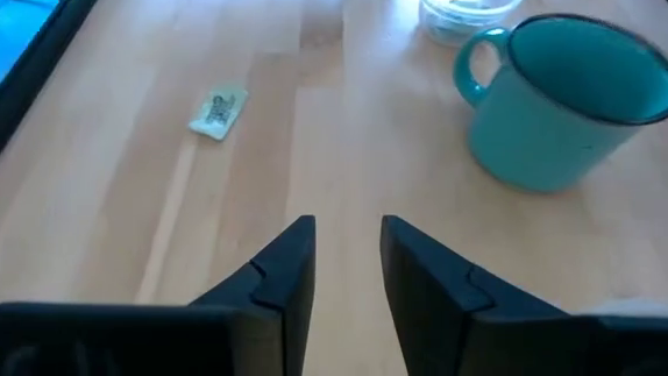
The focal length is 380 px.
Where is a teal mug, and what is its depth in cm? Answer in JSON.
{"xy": [577, 90], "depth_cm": 31.7}
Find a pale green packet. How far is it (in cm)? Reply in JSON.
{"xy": [221, 107], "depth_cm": 35.3}
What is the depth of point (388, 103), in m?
0.37
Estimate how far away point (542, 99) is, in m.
0.24
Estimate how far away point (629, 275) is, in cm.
27.5
